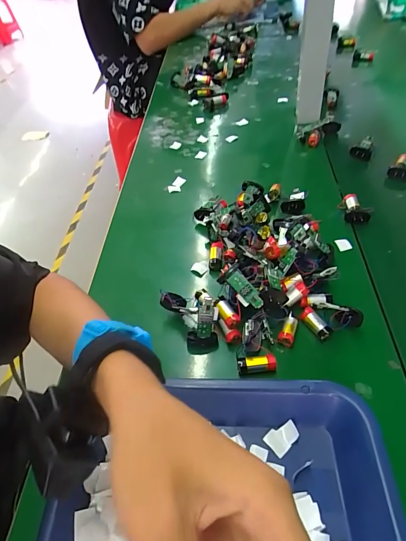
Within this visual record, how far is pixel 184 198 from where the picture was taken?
1.798 ft

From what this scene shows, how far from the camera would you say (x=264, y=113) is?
28.25 inches

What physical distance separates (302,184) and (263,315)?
27.6cm

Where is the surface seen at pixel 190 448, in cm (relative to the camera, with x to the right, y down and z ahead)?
(-0.5, 7.8, 15.4)

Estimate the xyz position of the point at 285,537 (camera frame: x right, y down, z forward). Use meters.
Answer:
(0.031, 0.101, 0.135)

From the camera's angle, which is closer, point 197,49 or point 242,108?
point 242,108

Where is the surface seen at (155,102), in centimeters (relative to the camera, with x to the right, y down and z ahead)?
(-10.9, -38.7, 80.4)

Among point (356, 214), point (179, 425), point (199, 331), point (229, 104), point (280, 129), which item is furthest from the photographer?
point (229, 104)

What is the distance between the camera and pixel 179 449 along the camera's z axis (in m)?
0.154

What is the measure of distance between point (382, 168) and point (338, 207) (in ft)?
0.452

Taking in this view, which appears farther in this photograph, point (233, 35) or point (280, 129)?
point (233, 35)

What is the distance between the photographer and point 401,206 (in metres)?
0.502

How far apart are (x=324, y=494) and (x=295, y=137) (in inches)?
21.78

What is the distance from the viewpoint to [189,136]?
0.665m

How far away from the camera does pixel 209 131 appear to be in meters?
0.676

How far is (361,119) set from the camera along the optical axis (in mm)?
696

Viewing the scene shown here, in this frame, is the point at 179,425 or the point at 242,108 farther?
the point at 242,108

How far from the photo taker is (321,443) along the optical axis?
0.300 metres

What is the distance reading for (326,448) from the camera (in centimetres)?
29.7

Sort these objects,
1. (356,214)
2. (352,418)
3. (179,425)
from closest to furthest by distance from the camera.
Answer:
(179,425) < (352,418) < (356,214)

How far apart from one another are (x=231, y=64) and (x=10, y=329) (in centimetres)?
77.9

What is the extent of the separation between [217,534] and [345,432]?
6.73 inches

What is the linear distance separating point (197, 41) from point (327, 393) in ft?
3.473
